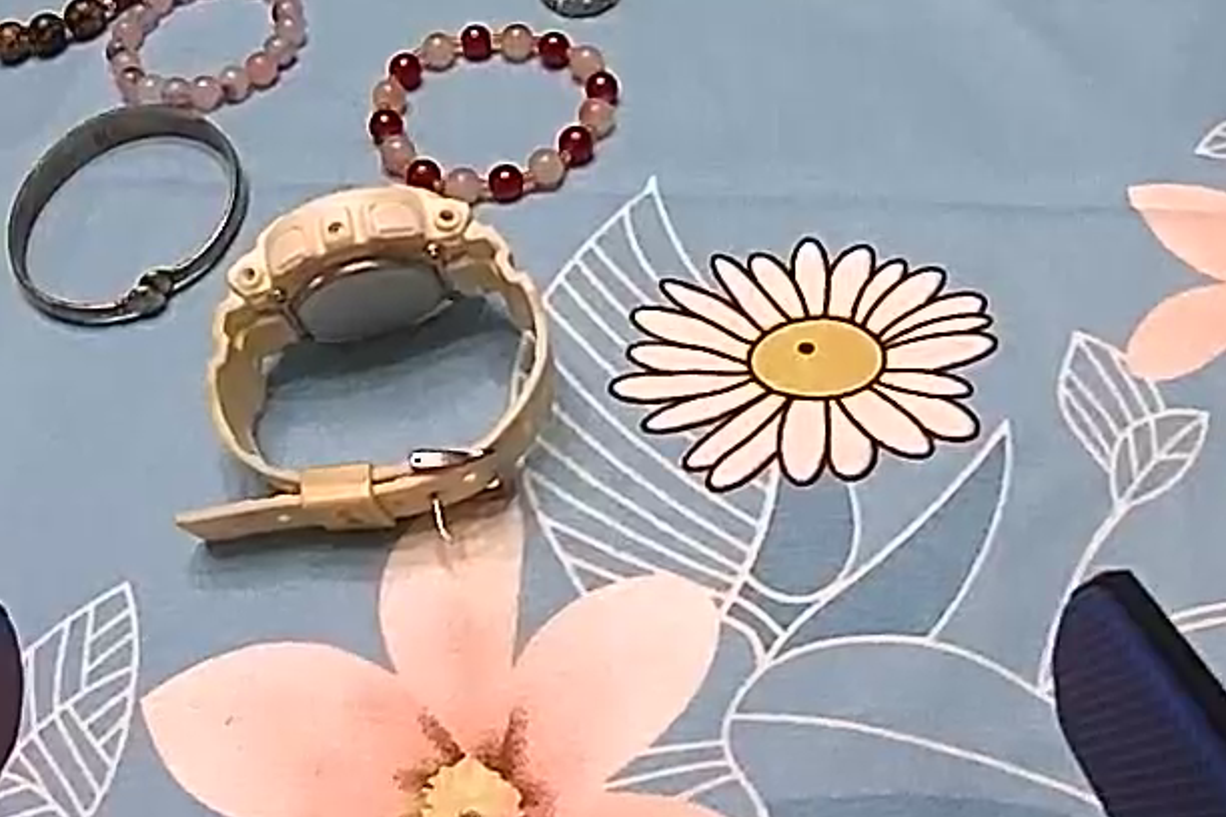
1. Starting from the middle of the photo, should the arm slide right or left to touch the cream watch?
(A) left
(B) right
(A)
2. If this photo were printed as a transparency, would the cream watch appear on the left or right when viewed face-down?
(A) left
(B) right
(B)
